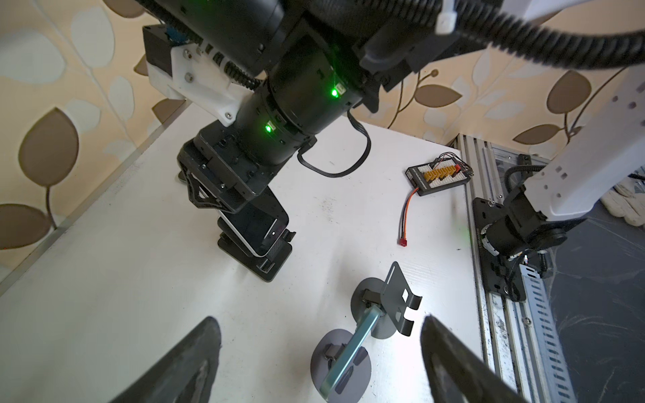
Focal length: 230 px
Q: Is the black phone stand near x=268, y=265 left or right of the gripper, and by how much, in inches? Count right as positive.
A: -3.0
Q: gripper pushed 5 inches where it points... still short of the black phone stand near x=268, y=265?
A: yes
